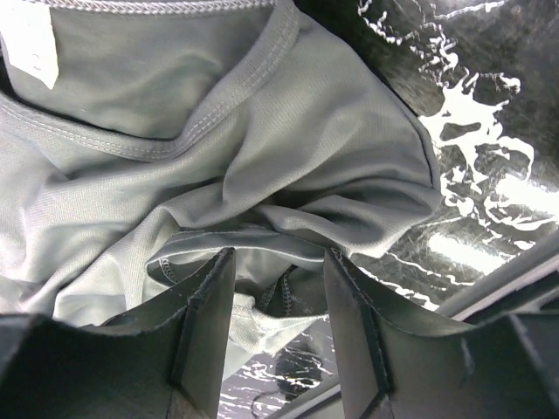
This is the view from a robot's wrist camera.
Which side of the image would the small white tag @ <26, 24> move toward on its way to the grey cloth @ <300, 147>, the left or the right?
Right.
To reach the grey cloth @ <300, 147>, which vertical direction in the picture must the small white tag @ <26, 24> travel?
Down.
